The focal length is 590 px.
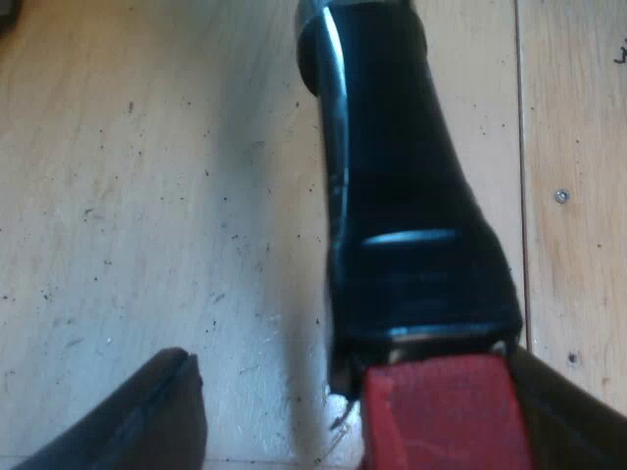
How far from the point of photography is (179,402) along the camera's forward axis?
4.10 inches

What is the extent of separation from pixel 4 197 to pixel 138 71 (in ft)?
0.261

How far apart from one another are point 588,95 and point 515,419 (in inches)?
9.38

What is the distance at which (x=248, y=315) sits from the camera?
233 millimetres

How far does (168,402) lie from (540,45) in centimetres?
26.2

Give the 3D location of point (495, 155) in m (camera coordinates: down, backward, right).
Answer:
(-0.042, -0.266, 0.078)

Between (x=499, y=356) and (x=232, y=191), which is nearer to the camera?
(x=499, y=356)

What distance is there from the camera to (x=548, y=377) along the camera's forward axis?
9.7 centimetres

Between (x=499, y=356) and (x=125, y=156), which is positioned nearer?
(x=499, y=356)

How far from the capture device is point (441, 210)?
0.311 feet

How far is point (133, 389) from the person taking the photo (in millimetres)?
98

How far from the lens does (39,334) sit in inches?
8.90

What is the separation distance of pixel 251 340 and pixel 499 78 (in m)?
0.168

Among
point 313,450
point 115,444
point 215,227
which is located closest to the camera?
point 115,444

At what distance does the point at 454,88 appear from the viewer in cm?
27.7

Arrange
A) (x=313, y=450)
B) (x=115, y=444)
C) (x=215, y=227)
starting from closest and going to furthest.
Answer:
(x=115, y=444), (x=313, y=450), (x=215, y=227)

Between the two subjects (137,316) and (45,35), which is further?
(45,35)

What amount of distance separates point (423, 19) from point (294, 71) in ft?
0.231

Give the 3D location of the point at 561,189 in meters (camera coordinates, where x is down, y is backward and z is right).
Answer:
(-0.027, -0.261, 0.105)

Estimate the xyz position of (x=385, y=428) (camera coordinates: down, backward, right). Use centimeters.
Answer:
(2.5, -8.2, 0.9)

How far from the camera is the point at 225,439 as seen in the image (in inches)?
8.55

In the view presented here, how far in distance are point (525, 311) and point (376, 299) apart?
0.172 m

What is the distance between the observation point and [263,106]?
0.268 meters
